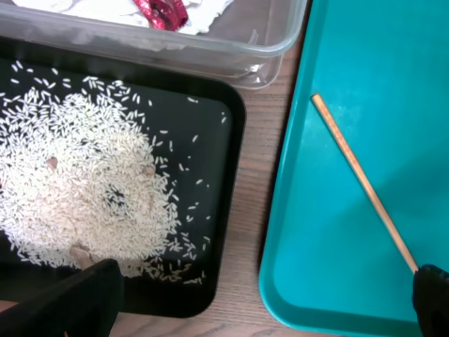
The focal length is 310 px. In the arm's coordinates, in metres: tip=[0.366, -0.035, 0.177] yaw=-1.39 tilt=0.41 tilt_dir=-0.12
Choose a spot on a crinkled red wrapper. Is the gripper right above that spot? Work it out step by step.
Crinkled red wrapper: pixel (159, 13)
Spot straight below the gripper: (241, 192)
Gap right in the picture ≈ -0.063 m
Gap up in the picture ≈ 0.138 m
Picture right, in the arm's axes = (cos(yaw), sin(yaw)) = (cos(-1.39), sin(-1.39)) = (0.180, -0.984)
Picture up, in the arm's axes = (-sin(yaw), cos(yaw)) = (0.984, 0.180)
Move = gap right · picture right + gap up · picture up = -0.063 · (0.180, -0.984) + 0.138 · (0.984, 0.180) = (0.124, 0.087) m
Target = tip + move = (0.366, -0.035) + (0.124, 0.087) = (0.490, 0.052) m
Length of the move = √(0.124² + 0.087²) = 0.151 m
Lined up (within 0.02 m)? 0.151 ≥ 0.02, so no
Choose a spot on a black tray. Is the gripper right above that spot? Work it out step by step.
Black tray: pixel (7, 280)
Spot straight below the gripper: (241, 192)
Gap right in the picture ≈ -0.194 m
Gap up in the picture ≈ -0.071 m
Picture right, in the arm's axes = (cos(yaw), sin(yaw)) = (cos(-1.39), sin(-1.39)) = (0.180, -0.984)
Picture up, in the arm's axes = (-sin(yaw), cos(yaw)) = (0.984, 0.180)
Move = gap right · picture right + gap up · picture up = -0.194 · (0.180, -0.984) + (-0.071) · (0.984, 0.180) = (-0.105, 0.178) m
Target = tip + move = (0.366, -0.035) + (-0.105, 0.178) = (0.261, 0.143) m
Length of the move = √((-0.105)² + 0.178²) = 0.207 m
Lined up (within 0.02 m)? 0.207 ≥ 0.02, so no
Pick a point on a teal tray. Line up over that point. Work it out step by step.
Teal tray: pixel (436, 72)
Spot straight below the gripper: (241, 192)
Gap right in the picture ≈ 0.183 m
Gap up in the picture ≈ 0.113 m
Picture right, in the arm's axes = (cos(yaw), sin(yaw)) = (cos(-1.39), sin(-1.39)) = (0.180, -0.984)
Picture up, in the arm's axes = (-sin(yaw), cos(yaw)) = (0.984, 0.180)
Move = gap right · picture right + gap up · picture up = 0.183 · (0.180, -0.984) + 0.113 · (0.984, 0.180) = (0.144, -0.160) m
Target = tip + move = (0.366, -0.035) + (0.144, -0.160) = (0.510, -0.195) m
Length of the move = √(0.144² + (-0.160)²) = 0.215 m
Lined up already (within 0.02 m)? 0.215 ≥ 0.02, so no
